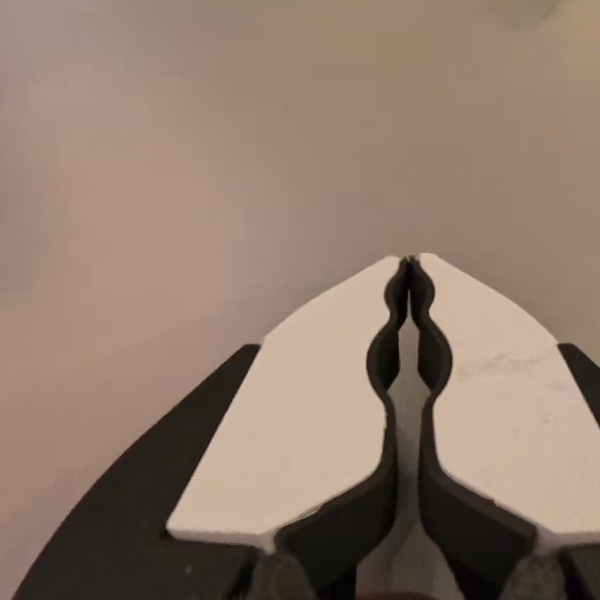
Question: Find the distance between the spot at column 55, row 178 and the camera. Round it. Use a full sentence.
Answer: The spot at column 55, row 178 is at a depth of 19 centimeters.

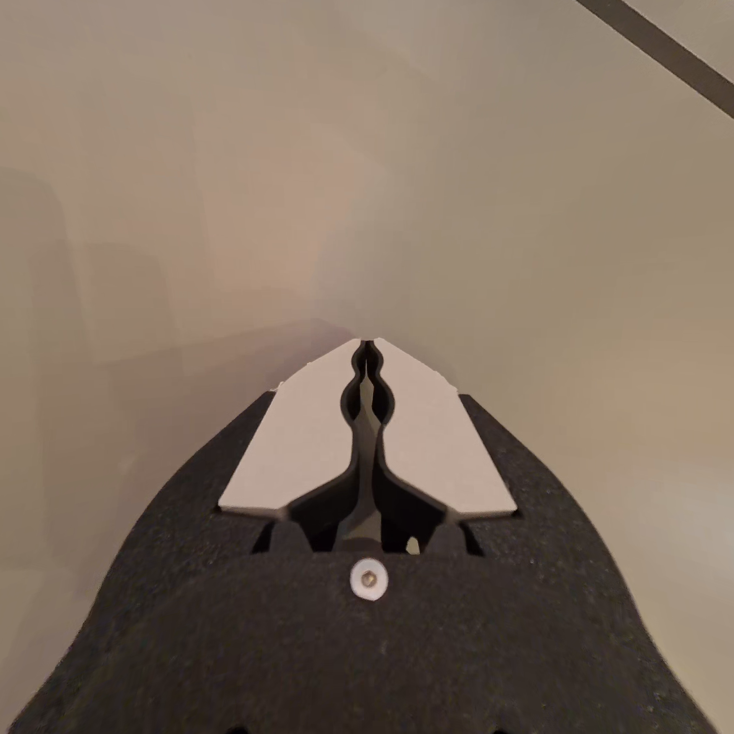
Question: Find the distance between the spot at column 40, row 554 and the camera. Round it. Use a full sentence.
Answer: The spot at column 40, row 554 is at a depth of 11 centimeters.

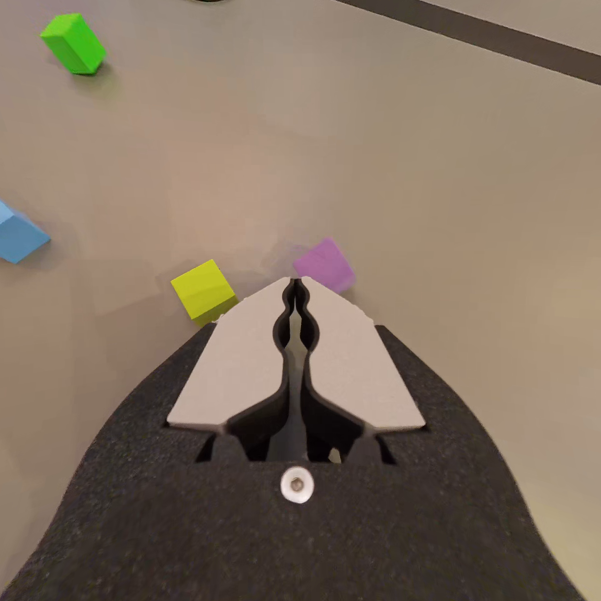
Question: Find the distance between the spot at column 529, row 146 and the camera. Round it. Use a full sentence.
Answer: The spot at column 529, row 146 is at a depth of 22 centimeters.

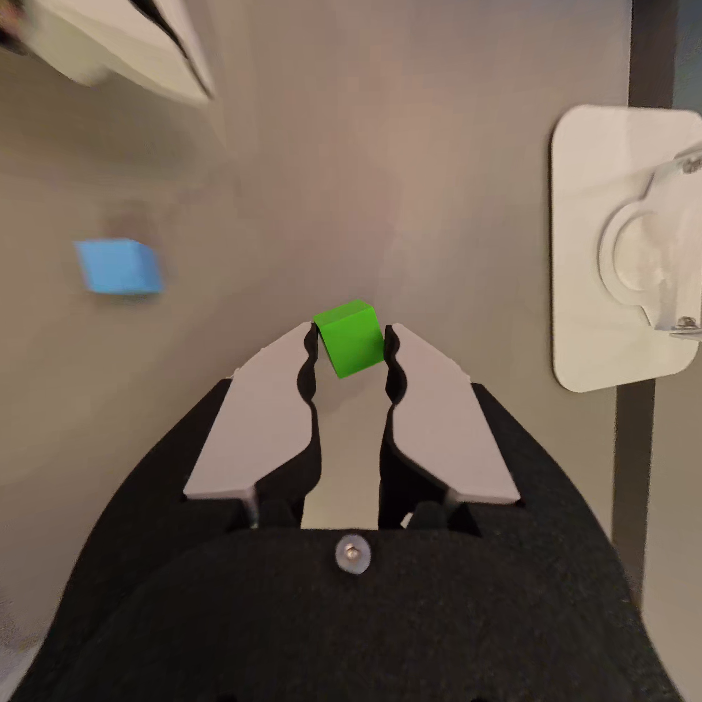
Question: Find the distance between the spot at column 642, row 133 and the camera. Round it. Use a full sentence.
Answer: The spot at column 642, row 133 is at a depth of 24 centimeters.

